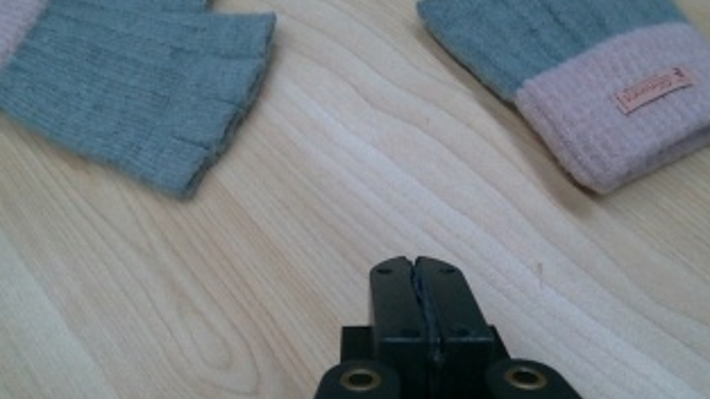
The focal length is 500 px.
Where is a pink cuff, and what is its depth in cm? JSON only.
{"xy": [645, 98], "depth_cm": 18.0}
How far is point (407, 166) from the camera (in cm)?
19.8
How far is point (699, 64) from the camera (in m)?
0.185
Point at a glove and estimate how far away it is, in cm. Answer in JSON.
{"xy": [618, 82], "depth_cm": 18.4}
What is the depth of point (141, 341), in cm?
17.5
